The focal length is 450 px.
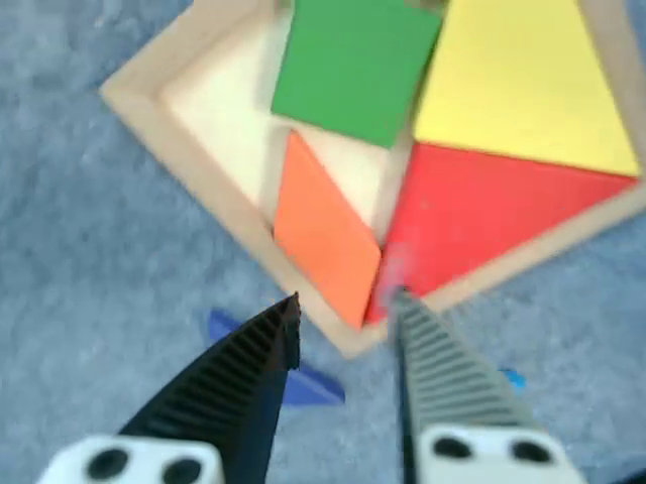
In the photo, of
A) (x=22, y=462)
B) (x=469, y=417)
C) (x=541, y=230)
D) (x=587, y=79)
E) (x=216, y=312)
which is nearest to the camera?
(x=469, y=417)

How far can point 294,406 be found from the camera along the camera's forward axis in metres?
0.191

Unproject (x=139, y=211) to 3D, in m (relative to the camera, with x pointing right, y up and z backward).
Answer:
(-0.059, 0.010, -0.147)

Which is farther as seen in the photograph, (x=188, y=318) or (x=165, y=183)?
(x=188, y=318)

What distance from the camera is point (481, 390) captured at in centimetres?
8.8

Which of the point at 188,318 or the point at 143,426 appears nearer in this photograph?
the point at 143,426

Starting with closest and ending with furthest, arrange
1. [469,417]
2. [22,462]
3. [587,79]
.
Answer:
[469,417]
[587,79]
[22,462]

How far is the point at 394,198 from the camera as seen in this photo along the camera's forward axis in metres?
0.141

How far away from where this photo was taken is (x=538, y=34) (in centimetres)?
11.1

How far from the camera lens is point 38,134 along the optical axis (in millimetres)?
134

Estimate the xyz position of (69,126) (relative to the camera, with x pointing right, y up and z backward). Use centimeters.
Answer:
(-7.4, 3.4, -13.3)

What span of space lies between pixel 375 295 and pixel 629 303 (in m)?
0.094

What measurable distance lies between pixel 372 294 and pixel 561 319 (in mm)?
73

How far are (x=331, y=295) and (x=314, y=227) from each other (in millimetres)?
27

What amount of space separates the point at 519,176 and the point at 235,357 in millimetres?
92

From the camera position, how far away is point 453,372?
3.70 inches

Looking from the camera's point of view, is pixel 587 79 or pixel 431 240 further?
pixel 431 240

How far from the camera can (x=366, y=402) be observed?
0.624 ft

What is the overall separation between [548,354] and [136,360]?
0.159 metres

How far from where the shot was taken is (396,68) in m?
0.114

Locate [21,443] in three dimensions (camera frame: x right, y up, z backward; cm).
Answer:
(-13.4, -8.9, -20.3)

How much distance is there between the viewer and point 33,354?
0.579ft

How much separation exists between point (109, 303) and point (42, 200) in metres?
0.042
